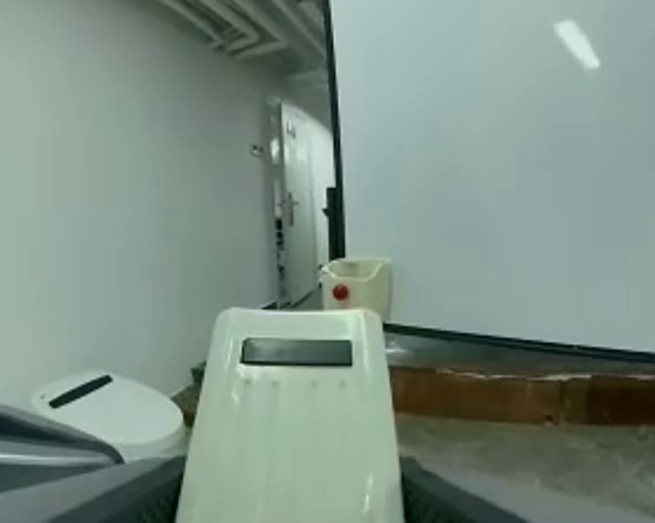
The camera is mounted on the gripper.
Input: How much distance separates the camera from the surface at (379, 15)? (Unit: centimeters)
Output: 72
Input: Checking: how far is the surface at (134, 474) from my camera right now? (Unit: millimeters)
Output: 81
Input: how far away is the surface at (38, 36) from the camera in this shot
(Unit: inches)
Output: 48
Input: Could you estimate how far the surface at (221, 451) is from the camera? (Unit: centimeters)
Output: 9
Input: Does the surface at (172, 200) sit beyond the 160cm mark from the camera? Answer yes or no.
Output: Yes.
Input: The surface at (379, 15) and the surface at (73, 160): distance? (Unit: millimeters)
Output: 1553
